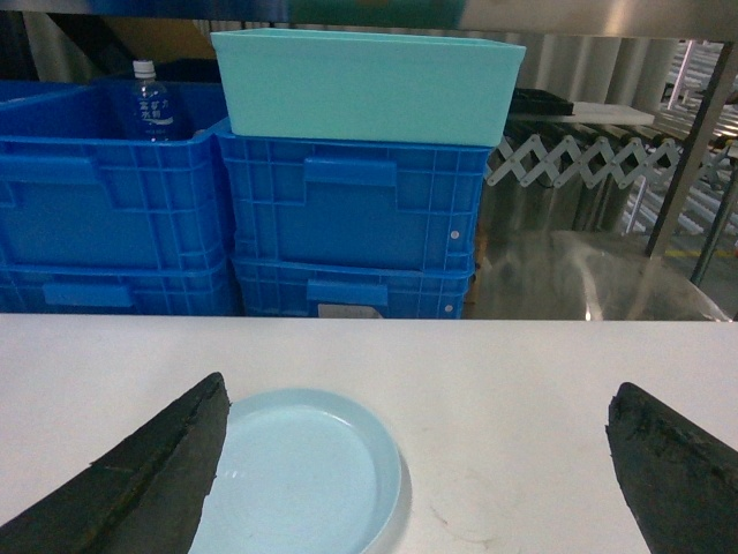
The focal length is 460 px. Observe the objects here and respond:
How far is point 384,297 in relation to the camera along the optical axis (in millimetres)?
588

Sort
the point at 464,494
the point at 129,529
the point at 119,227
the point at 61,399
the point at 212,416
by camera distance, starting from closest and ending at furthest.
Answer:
the point at 129,529 < the point at 212,416 < the point at 464,494 < the point at 61,399 < the point at 119,227

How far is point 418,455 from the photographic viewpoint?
1.296ft

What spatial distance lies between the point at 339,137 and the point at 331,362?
243mm

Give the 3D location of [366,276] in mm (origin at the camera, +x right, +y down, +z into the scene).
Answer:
(-13, -14, 589)

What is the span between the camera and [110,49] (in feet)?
3.979

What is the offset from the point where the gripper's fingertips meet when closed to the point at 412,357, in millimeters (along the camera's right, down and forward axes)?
(31, 54, 413)

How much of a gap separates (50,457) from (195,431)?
0.399 meters

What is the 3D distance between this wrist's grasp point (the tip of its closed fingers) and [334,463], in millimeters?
309

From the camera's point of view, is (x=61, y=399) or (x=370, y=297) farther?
(x=370, y=297)

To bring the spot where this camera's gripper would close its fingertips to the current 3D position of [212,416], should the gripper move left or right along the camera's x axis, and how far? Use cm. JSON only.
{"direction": "left", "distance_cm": 4.1}

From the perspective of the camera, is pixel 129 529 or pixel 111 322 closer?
pixel 129 529

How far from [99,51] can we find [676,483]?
4.998ft

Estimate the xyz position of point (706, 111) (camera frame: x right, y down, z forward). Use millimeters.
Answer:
(775, -415, 1080)

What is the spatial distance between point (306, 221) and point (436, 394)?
253 millimetres

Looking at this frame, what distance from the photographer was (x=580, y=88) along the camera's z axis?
6.128 feet

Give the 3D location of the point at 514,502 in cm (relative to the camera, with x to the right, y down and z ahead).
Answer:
(10.8, 16.8, 36.1)

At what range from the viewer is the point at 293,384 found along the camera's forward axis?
466 mm

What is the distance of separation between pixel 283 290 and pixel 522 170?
0.991 metres

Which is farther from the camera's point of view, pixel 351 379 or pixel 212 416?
pixel 351 379

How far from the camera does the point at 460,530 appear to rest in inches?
13.30

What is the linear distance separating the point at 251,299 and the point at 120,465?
21.99 inches

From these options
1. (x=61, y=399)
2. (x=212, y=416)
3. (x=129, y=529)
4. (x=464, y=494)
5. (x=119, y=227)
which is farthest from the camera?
(x=119, y=227)

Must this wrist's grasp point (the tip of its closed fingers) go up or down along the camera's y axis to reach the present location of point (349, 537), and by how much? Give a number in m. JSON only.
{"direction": "down", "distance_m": 0.154}

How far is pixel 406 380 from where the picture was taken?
1.577 ft

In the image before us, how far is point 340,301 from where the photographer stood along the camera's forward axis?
59.9 cm

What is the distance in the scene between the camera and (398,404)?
0.449m
